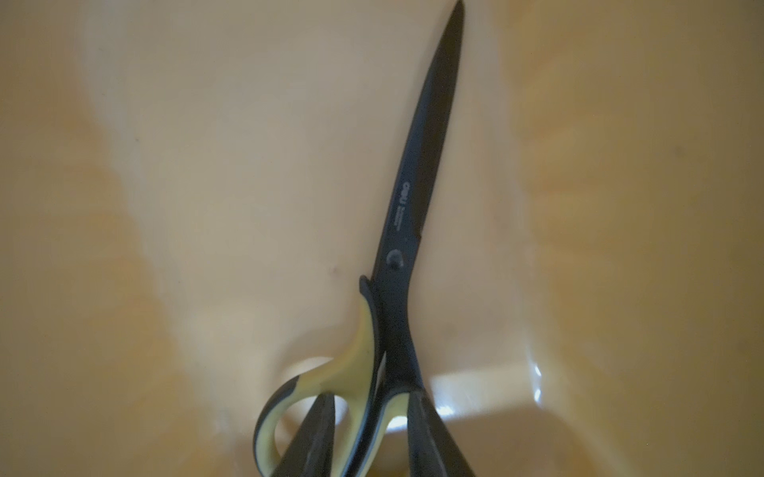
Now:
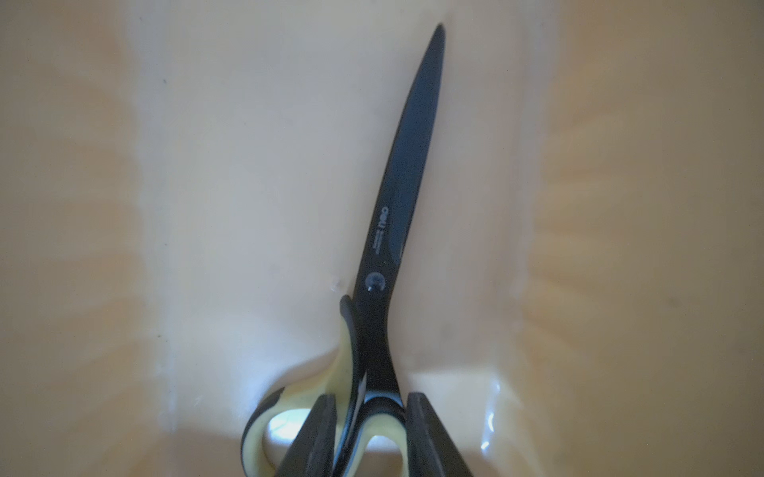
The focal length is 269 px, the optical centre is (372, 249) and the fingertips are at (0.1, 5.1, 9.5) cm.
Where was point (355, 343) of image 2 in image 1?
[377, 323]
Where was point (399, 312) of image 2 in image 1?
[419, 290]
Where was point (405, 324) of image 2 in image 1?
[426, 301]
